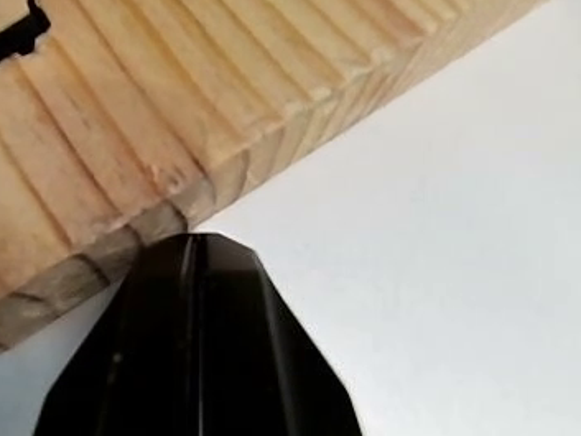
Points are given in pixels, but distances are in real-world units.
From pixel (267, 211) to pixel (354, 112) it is 33 millimeters.
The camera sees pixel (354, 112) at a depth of 122 millimeters.
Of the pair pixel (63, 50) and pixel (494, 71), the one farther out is pixel (494, 71).
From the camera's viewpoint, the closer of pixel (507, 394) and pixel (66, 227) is pixel (66, 227).
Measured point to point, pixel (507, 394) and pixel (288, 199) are 63 millimeters apart.
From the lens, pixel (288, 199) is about 115 millimeters away.
